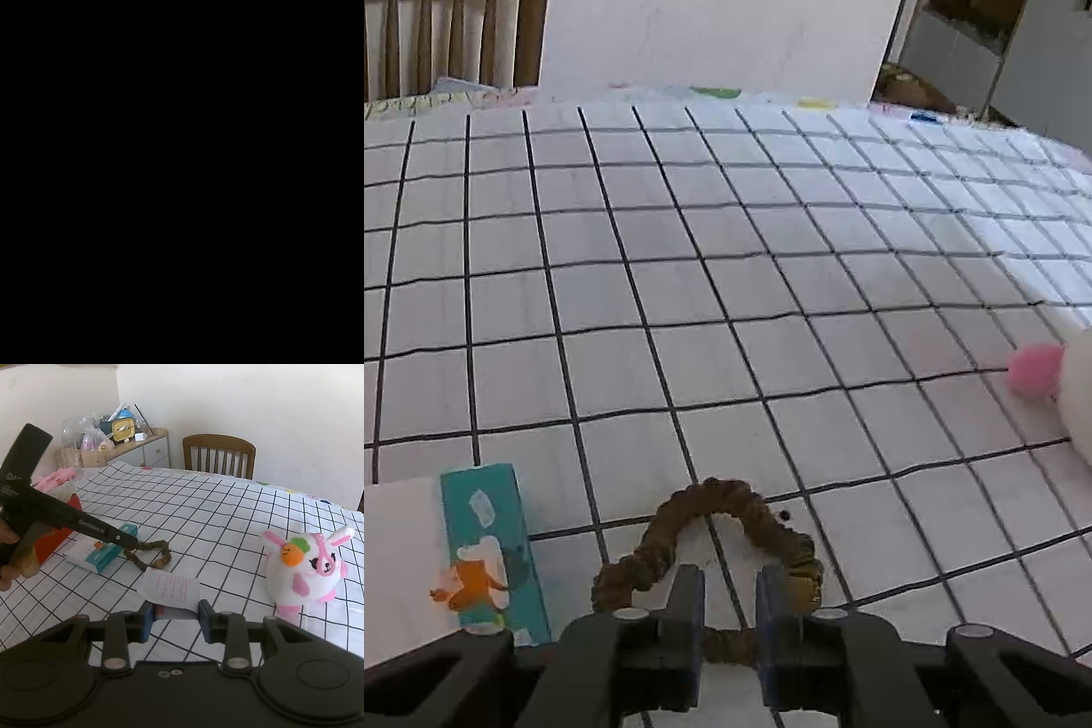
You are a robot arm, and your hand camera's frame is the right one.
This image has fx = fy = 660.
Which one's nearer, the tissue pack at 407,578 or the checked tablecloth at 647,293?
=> the tissue pack
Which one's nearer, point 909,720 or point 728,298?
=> point 909,720
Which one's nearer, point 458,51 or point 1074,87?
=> point 458,51
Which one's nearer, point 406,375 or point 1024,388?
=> point 406,375
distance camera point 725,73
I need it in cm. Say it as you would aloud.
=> one hundred nineteen centimetres
